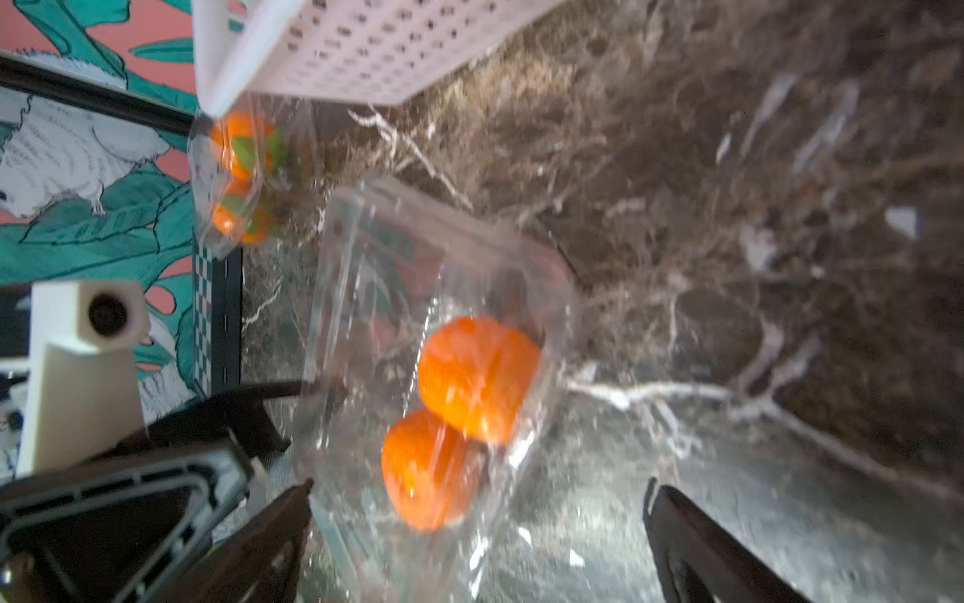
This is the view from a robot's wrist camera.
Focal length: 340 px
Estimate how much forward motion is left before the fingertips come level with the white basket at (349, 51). ~120 mm
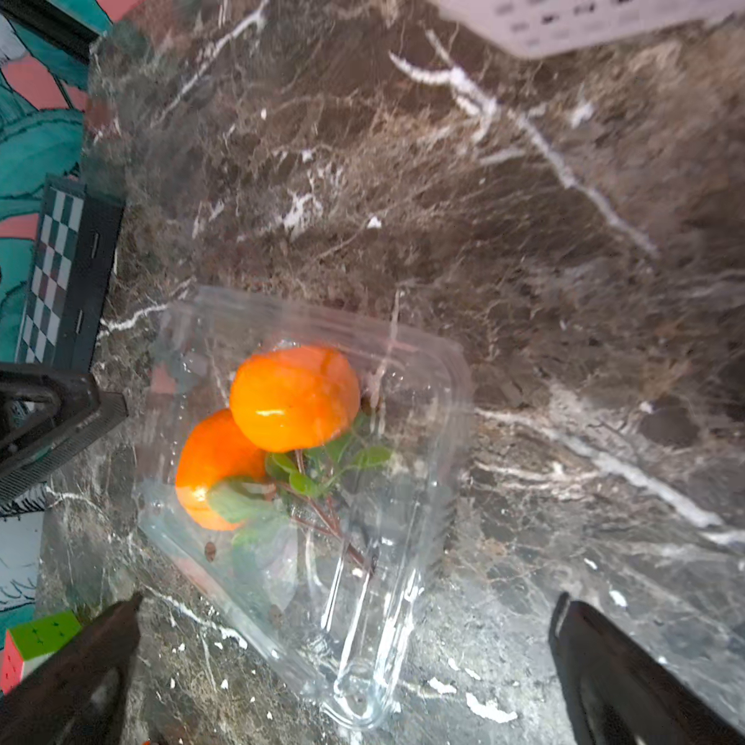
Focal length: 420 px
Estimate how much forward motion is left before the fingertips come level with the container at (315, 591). ~102 mm
